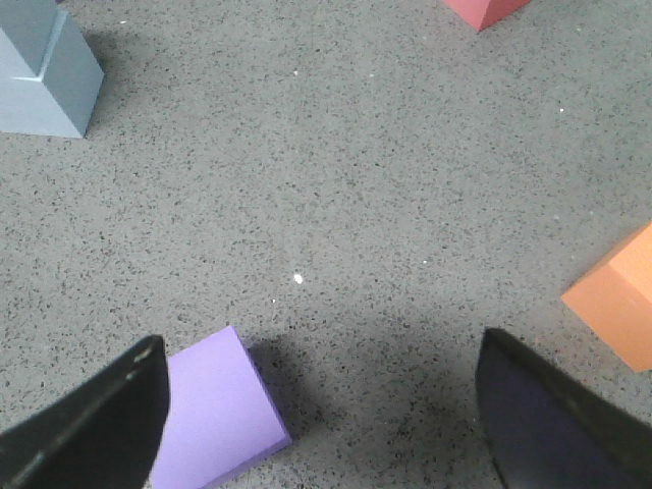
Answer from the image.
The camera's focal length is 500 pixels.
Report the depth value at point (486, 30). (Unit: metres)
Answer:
0.412 metres
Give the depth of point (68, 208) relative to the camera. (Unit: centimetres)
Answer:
34.2 centimetres
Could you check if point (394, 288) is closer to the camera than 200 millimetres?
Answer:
no
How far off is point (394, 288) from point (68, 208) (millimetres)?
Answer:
225 millimetres
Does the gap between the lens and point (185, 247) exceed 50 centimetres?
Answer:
no
